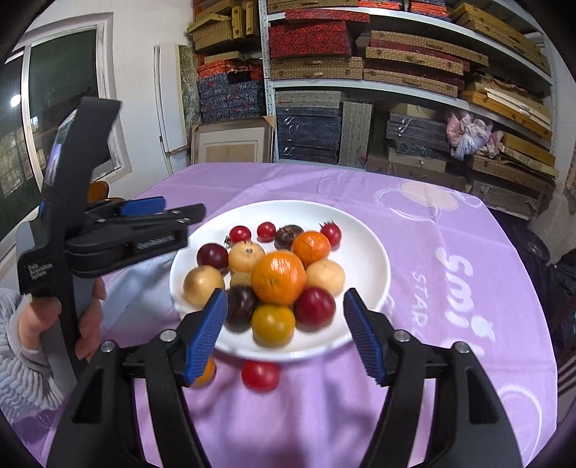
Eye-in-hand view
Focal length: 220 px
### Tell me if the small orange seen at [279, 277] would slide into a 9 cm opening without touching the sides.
Yes.

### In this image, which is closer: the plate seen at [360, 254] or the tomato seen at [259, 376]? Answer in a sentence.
Comparing the plate seen at [360, 254] with the tomato seen at [259, 376], the nearer to the camera is the tomato.

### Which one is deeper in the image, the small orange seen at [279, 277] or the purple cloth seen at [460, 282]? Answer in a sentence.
Of the purple cloth seen at [460, 282] and the small orange seen at [279, 277], the more remote from the camera is the purple cloth.

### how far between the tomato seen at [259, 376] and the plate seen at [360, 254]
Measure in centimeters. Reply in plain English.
Straight-line distance, the tomato seen at [259, 376] to the plate seen at [360, 254]: 18.8 cm.

